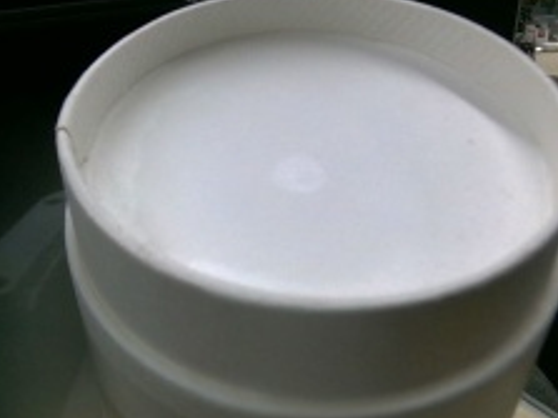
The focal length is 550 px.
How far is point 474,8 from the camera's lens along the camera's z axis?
1.09 metres

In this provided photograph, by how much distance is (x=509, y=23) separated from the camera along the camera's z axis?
1084mm

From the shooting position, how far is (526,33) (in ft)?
5.77

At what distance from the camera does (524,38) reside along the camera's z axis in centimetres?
174.1

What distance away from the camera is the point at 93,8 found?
3.514 feet

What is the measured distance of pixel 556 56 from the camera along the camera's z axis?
166.1 centimetres
